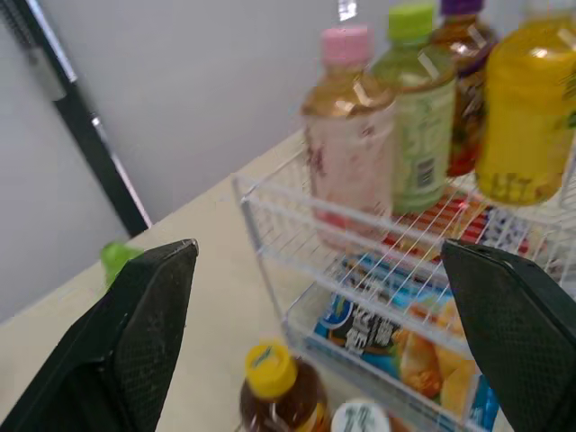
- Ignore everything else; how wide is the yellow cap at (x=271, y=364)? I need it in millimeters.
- 31 millimeters.
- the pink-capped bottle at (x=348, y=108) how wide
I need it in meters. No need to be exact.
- 0.06 meters.
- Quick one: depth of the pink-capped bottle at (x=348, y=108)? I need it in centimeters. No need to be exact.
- 21 centimeters.
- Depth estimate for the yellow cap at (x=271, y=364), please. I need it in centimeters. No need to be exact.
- 22 centimeters.
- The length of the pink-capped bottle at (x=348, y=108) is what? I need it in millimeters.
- 111 millimeters.
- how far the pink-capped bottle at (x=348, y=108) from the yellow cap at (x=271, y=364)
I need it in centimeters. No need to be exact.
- 16 centimeters.
